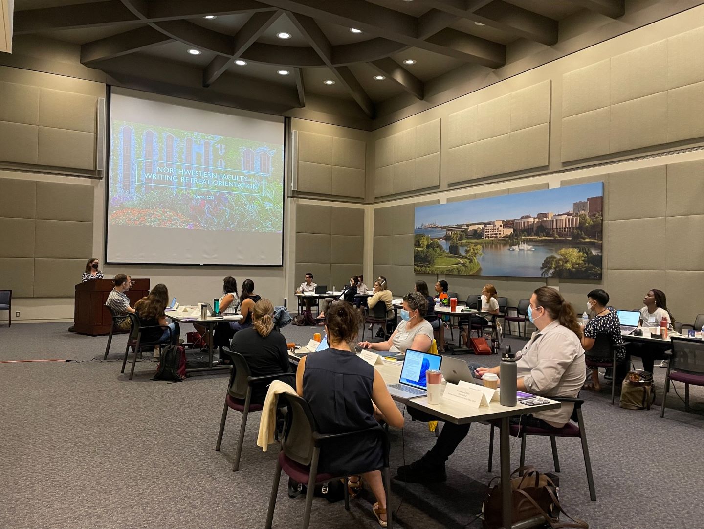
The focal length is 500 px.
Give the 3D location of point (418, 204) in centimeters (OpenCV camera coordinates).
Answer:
(173, -155, 1295)

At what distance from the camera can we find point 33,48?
10.6 m

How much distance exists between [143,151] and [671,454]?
1157cm

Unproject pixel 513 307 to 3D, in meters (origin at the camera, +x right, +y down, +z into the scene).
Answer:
(3.31, 0.88, 10.22)

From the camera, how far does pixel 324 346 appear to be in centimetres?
354

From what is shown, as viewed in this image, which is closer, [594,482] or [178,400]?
[594,482]

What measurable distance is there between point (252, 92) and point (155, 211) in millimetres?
4025

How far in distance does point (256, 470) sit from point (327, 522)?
0.87 meters

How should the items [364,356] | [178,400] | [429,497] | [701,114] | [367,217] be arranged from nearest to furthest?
[429,497] → [364,356] → [178,400] → [701,114] → [367,217]

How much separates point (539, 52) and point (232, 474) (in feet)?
32.0

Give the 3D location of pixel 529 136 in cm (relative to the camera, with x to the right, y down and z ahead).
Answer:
(359, -258, 1008)

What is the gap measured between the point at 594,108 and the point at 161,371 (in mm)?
8279

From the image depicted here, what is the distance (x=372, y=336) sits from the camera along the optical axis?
9.10m

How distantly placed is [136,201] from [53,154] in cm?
190

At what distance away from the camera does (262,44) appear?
36.7 ft

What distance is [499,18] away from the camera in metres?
8.89

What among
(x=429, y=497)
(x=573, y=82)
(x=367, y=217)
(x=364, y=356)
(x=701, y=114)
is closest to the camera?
(x=429, y=497)

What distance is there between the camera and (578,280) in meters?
9.20

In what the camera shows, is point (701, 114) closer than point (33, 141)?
Yes

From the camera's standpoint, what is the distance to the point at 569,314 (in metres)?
3.22

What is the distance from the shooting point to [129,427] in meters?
4.24

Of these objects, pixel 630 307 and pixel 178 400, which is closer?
pixel 178 400

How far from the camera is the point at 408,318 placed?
424 centimetres
